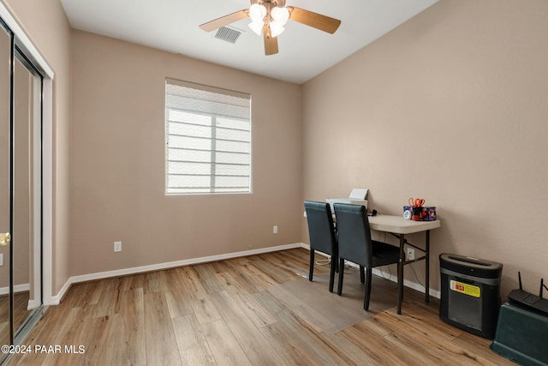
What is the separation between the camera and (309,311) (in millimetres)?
2129

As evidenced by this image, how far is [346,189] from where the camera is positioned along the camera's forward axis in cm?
336

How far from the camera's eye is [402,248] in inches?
82.7

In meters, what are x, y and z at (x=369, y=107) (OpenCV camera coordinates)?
(1.17, -0.92, 3.04)

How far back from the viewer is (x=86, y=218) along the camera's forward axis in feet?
9.02

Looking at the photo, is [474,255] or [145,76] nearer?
[474,255]

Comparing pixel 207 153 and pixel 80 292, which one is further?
pixel 207 153

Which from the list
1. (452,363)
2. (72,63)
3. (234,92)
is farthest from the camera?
(234,92)

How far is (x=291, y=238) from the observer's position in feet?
13.6

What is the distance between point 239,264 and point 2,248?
88.9 inches

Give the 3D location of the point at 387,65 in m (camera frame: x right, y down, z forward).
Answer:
(1.29, -1.33, 2.82)

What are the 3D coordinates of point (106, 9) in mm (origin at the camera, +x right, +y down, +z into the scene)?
(-1637, -1691, 2422)

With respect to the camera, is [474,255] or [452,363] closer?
[452,363]

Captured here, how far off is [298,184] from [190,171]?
5.85 ft

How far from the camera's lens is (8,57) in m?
1.57

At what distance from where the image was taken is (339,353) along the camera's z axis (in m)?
1.61

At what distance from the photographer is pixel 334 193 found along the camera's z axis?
3564 millimetres

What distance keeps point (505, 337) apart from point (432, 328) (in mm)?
418

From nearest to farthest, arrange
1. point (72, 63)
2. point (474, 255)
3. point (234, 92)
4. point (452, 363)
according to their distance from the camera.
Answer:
point (452, 363) < point (474, 255) < point (72, 63) < point (234, 92)

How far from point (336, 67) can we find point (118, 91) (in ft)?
9.33

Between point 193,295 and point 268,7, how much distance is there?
8.51ft

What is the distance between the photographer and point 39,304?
6.92ft

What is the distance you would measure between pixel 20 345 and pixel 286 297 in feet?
6.42
